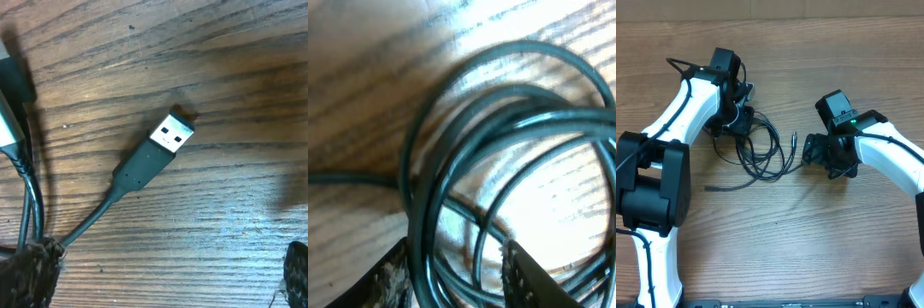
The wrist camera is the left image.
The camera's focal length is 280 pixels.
TCP to the black USB plug at column 171, row 135, side/vertical/depth components, in cm? Round it.
=> Left by 0 cm, up by 3 cm, forward by 2 cm
